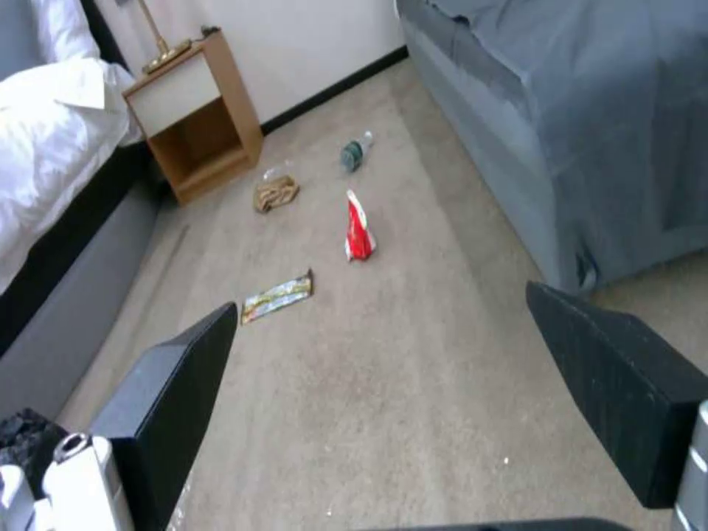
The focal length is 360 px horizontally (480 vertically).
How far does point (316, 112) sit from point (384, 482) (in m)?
1.56

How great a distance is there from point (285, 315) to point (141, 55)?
1486 millimetres

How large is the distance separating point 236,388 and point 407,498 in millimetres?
438

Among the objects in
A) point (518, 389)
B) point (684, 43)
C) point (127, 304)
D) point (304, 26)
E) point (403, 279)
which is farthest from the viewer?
point (304, 26)

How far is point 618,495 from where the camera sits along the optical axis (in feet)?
1.36

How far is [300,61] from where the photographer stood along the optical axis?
1.82m

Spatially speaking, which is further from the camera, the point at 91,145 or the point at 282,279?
the point at 91,145

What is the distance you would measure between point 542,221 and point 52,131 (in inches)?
56.14

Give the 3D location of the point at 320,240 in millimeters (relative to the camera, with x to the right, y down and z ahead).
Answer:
(-97, -46, 1049)

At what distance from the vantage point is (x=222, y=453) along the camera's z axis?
2.263 feet

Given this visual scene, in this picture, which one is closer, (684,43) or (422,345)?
(684,43)

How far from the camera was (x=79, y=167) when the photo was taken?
1220mm

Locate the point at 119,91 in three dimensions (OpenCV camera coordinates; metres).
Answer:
(-1.037, -0.561, 1.595)

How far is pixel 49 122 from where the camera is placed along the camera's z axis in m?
1.18

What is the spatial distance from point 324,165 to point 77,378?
0.94m

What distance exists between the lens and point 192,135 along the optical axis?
1853 mm

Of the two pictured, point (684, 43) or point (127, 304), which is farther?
point (127, 304)

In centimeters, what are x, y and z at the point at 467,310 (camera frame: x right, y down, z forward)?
(21.0, 6.8, 67.7)

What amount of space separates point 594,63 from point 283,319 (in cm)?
70.0

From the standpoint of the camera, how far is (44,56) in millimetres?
1475

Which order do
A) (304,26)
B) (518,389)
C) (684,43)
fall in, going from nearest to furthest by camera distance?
(684,43) → (518,389) → (304,26)

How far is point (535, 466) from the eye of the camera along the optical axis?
1.534 ft

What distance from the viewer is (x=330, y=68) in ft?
6.06
